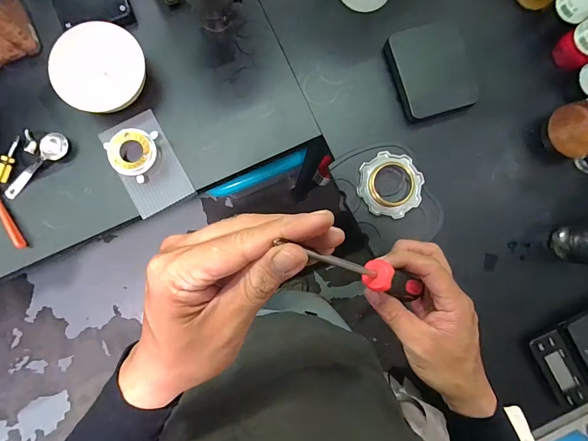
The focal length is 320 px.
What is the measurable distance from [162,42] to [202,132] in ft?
0.564

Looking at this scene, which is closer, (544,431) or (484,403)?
(484,403)

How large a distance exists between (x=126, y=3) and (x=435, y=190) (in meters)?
0.640

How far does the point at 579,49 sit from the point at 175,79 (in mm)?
690

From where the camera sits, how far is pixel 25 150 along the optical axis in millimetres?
525

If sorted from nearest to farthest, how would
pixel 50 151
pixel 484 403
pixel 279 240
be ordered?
pixel 279 240, pixel 484 403, pixel 50 151

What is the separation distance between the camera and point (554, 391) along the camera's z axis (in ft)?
1.828

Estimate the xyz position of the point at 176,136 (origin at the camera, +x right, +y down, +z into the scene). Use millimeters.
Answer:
(-207, -148, 563)

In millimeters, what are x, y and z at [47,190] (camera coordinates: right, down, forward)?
(-420, -52, 543)

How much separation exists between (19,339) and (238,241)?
5.823 feet

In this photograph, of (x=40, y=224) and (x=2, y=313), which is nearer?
(x=40, y=224)

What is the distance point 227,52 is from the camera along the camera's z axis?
1.890 ft

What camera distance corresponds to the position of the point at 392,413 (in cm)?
30.1

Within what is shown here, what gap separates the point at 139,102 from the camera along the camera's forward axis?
553 millimetres

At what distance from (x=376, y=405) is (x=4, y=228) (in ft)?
1.981

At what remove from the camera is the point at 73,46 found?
496mm

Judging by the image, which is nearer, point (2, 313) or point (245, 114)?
point (245, 114)

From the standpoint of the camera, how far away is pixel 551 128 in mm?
562

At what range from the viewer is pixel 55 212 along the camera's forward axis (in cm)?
55.2

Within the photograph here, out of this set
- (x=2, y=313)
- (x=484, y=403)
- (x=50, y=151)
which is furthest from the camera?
(x=2, y=313)

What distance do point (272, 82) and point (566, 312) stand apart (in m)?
0.646

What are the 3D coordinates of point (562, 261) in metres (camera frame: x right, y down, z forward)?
(0.454, 0.069, 0.552)

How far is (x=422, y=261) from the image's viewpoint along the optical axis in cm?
27.5
